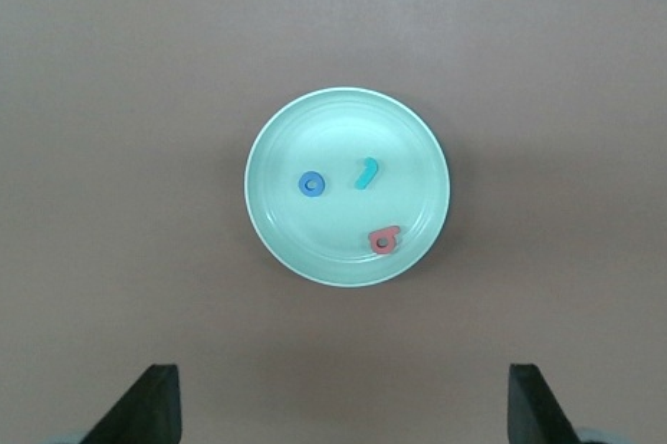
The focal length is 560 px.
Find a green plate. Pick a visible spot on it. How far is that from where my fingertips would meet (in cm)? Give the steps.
Where the fingertips would meet: at (346, 376), depth: about 16.4 cm
Green plate: at (374, 153), depth: about 55.1 cm
Ahead = object depth - fingertip depth = 55.1 - 16.4 = 38.7 cm
Right of the fingertips: about 0.4 cm
Down from the fingertips: about -7.5 cm
Straight-line distance = sqrt(ahead^2 + right^2 + down^2) = sqrt(38.7^2 + 0.4^2 + (-7.5)^2) = 39.4 cm
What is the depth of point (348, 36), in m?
0.536
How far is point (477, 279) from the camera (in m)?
0.578
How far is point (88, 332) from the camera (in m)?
0.605
